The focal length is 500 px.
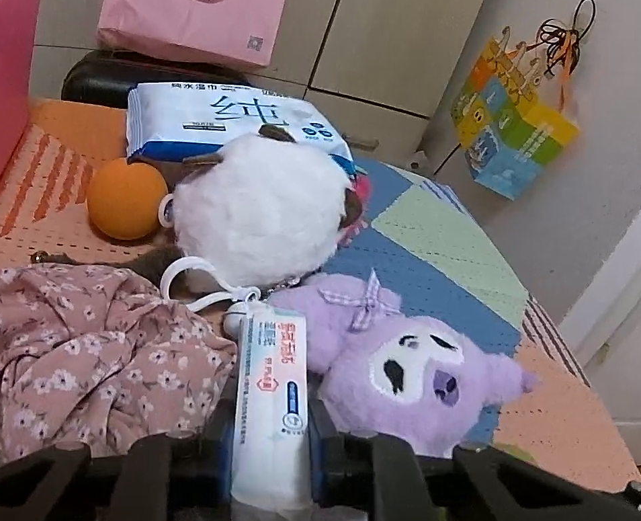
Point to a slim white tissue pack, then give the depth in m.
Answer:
(269, 377), 0.134 m

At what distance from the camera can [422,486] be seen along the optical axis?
0.255ft

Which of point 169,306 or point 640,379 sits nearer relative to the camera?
point 169,306

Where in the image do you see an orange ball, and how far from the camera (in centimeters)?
[125, 201], 21.9 centimeters

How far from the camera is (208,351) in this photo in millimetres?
151

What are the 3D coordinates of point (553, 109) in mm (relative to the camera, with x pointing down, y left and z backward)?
(-263, -406, -773)

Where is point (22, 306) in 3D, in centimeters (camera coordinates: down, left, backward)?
(1.4, 9.6, -14.2)

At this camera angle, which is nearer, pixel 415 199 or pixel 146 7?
pixel 415 199

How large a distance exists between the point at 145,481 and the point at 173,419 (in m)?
0.058

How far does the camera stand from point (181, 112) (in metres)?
0.248

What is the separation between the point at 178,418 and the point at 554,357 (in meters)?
0.257

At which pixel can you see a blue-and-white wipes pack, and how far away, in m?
(228,122), 0.252 m

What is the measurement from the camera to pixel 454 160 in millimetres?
1156

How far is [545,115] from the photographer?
76.8 centimetres

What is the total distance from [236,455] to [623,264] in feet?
2.622

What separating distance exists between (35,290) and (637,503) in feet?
0.798

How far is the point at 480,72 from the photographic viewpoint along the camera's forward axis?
3.044 ft

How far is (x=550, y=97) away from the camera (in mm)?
811

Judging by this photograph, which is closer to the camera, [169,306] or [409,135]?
[169,306]

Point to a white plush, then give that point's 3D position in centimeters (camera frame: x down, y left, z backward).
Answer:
(261,210), at (-2.1, 2.4, -20.3)

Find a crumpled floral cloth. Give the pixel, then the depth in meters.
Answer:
(86, 364), 0.130 meters

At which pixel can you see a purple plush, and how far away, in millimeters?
(415,377), 180 millimeters

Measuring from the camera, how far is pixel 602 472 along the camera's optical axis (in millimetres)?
231
